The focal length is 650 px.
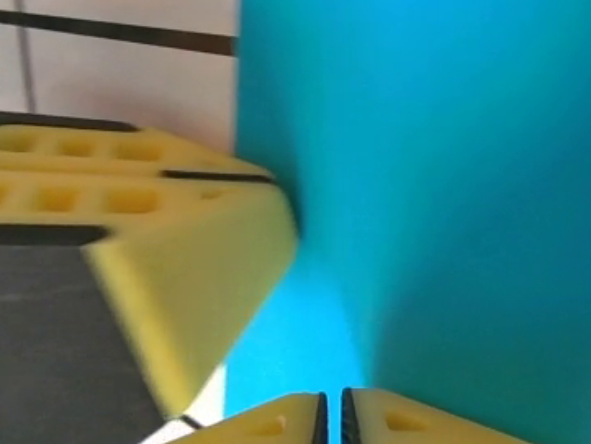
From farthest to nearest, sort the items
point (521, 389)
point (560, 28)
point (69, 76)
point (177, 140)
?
point (69, 76)
point (177, 140)
point (521, 389)
point (560, 28)

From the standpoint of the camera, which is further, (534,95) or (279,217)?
(279,217)

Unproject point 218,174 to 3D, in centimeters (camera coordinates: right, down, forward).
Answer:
(-1.4, -0.9, 12.1)

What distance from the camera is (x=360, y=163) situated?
111 mm

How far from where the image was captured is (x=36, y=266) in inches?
3.66

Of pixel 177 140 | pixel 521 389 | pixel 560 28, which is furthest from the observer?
pixel 177 140

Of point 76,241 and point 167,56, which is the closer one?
point 76,241

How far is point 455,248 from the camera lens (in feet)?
0.34

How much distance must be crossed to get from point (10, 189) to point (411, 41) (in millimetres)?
69

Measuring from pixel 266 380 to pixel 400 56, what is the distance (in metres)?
0.08

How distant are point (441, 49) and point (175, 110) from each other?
71 millimetres

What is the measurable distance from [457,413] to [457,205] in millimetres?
37

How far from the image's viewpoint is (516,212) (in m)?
0.09

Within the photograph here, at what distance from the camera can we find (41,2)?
0.17 meters

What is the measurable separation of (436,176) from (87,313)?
0.06m

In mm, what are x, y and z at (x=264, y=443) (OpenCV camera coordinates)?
(-3, 25, 75)

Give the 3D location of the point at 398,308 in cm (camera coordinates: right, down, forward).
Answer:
(1.8, 1.5, 11.4)

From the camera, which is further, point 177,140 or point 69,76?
point 69,76

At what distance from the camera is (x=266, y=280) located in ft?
0.39

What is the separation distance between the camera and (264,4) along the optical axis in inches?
4.60

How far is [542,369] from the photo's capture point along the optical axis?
0.322ft

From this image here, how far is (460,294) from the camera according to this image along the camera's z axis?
104mm

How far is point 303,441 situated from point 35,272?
0.149 feet
